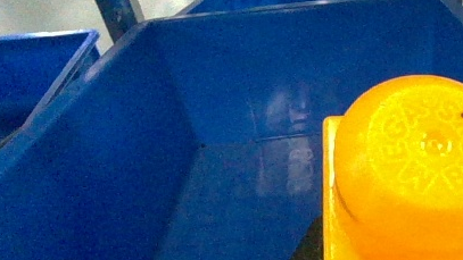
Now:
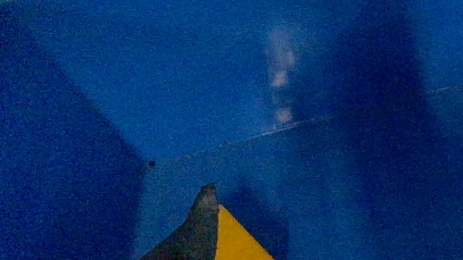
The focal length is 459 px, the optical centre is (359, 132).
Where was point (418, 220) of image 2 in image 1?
hidden
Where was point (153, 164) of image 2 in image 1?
[203, 146]
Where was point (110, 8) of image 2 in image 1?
[207, 37]
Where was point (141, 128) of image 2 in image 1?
[202, 119]
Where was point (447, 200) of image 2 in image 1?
hidden
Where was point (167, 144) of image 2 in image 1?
[216, 134]
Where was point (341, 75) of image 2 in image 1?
[338, 102]
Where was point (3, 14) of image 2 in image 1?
[148, 31]
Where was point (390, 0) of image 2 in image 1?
[374, 56]
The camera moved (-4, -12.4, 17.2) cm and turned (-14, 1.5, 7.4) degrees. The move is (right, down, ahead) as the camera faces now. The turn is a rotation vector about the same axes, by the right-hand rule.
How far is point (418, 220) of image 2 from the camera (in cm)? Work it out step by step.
In image 1: hidden, so can't triangulate
Depth by eye ≈ 32.1 cm
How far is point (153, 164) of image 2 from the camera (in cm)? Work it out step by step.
In image 1: (203, 146)
Lens distortion: small
Without the rotation = (203, 146) rotated by (14, -1.5, -7.4) degrees = (182, 54)
Parallax in y = 54 - 164 = -110 px
Pixels from centre = 54 - 132 = -78 px
Depth = (focal length · move down - pixels from centre · move ahead) / parallax = (459 · (-12.4) - (-78) · 17.2) / (-110) = (-5691.6 - (-1341.6)) / (-110) = -4350 / (-110) = 39.5 cm
